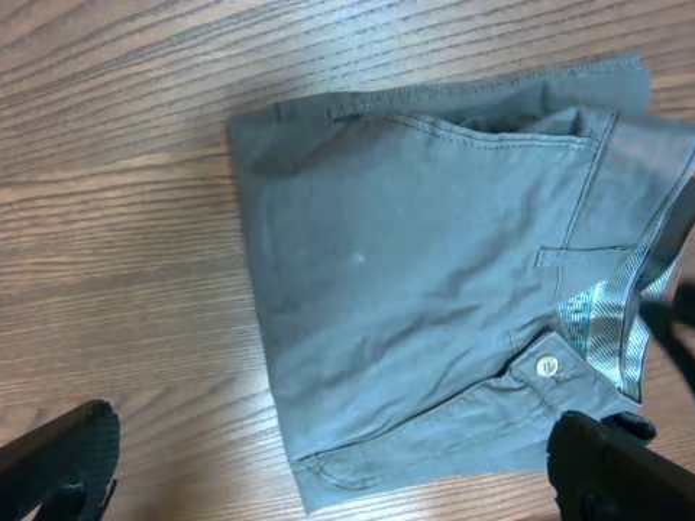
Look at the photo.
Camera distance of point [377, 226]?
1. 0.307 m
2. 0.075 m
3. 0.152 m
1. 0.307 m
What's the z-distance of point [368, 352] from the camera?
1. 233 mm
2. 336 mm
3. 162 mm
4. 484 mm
2. 336 mm
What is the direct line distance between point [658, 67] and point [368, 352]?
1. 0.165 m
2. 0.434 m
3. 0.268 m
3. 0.268 m
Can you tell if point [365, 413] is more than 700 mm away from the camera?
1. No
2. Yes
1. No
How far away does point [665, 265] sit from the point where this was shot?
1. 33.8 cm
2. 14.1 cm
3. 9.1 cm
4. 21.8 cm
1. 33.8 cm
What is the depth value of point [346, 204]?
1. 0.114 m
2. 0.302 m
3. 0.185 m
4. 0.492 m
2. 0.302 m
